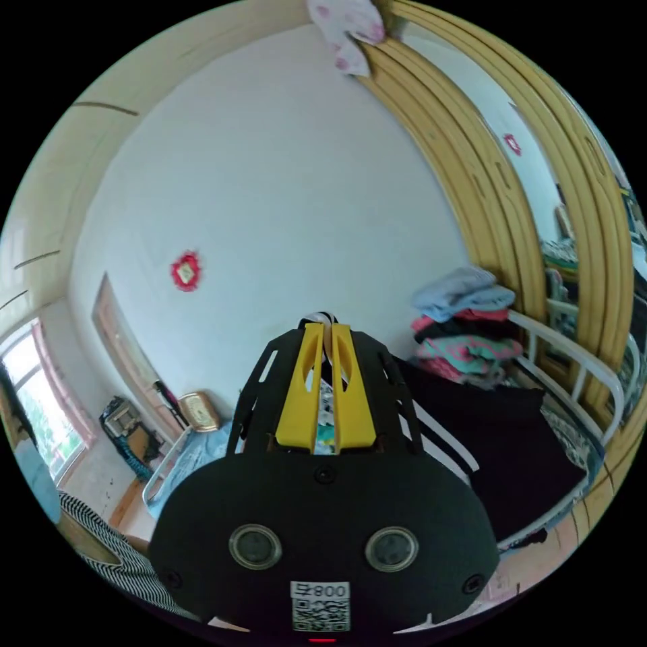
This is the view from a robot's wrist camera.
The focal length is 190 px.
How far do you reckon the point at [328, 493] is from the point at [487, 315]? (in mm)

roughly 933 mm

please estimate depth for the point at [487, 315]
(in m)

roughly 0.64 m

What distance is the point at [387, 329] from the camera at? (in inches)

roughly 43 in

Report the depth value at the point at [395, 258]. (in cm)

roughly 95 cm

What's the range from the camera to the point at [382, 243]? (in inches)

roughly 36 in

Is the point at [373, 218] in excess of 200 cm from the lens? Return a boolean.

false

